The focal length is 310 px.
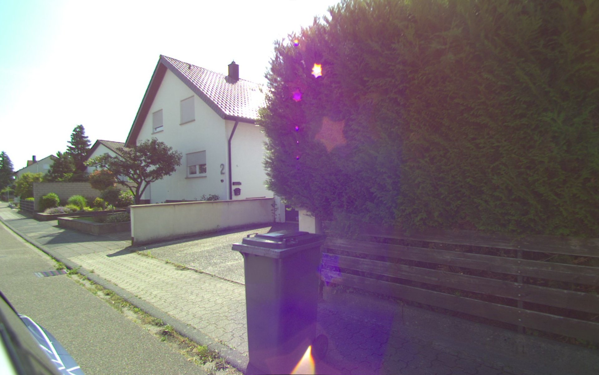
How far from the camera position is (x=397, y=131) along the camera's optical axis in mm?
3117

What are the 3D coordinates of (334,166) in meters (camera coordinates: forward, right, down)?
(3.66, 0.47, -0.23)

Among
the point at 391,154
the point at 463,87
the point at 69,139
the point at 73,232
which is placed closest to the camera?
the point at 463,87

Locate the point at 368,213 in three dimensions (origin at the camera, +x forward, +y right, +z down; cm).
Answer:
(340, 81, 29)

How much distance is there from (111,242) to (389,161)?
871cm

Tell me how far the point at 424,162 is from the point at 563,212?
3.59 feet

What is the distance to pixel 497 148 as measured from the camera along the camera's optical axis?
2.60 m

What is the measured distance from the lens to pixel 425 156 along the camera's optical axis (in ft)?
9.66

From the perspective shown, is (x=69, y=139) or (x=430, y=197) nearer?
(x=430, y=197)

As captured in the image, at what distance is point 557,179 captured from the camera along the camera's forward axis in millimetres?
2347

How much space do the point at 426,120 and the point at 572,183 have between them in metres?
1.16

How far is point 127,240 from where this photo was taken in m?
9.13

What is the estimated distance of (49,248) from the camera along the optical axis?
8.43m

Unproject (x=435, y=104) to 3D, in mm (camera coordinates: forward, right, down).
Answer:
(2752, 1238, -705)

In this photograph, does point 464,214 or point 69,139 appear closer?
point 464,214

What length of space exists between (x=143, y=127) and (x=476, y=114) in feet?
67.7

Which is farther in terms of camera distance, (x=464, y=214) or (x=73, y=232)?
(x=73, y=232)

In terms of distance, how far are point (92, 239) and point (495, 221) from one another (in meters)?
10.8

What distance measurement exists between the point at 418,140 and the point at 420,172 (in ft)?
0.97

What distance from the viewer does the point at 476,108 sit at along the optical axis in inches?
105

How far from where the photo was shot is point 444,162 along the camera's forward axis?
289 cm

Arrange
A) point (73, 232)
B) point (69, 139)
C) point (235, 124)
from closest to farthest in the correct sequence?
1. point (73, 232)
2. point (235, 124)
3. point (69, 139)

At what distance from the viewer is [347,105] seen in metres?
3.45
